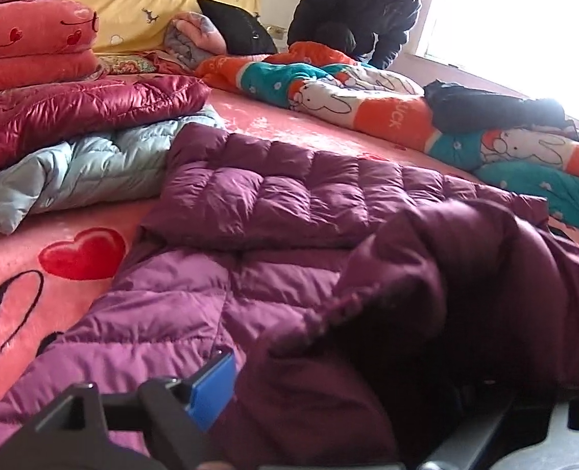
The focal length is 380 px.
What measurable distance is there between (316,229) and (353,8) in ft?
4.519

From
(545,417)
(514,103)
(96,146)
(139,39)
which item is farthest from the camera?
(139,39)

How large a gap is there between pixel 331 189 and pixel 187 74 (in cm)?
131.9

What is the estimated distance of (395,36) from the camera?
1.475m

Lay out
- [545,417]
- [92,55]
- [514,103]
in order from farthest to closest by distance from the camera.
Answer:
[92,55] → [514,103] → [545,417]

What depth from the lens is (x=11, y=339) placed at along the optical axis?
192 mm

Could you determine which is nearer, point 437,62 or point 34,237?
point 34,237

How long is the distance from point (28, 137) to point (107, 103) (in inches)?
3.95

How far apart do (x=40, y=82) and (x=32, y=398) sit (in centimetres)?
119.0

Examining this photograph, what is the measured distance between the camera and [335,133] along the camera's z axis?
87.7 centimetres

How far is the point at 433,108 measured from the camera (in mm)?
905

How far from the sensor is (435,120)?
2.947 feet

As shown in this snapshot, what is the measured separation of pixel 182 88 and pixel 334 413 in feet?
1.597

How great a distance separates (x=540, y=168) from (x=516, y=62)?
1583mm

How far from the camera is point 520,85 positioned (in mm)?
1850

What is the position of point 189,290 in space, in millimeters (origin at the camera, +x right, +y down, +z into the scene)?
(-66, 35, 245)

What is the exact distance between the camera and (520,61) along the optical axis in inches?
71.08

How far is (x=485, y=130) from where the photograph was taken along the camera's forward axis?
846 mm

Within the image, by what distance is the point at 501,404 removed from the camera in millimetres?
76

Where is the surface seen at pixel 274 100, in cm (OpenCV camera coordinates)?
(-5.0, -40.4, 110.0)

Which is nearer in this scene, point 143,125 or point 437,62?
point 143,125

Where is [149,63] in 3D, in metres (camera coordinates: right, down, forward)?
(-0.606, -0.738, 1.441)
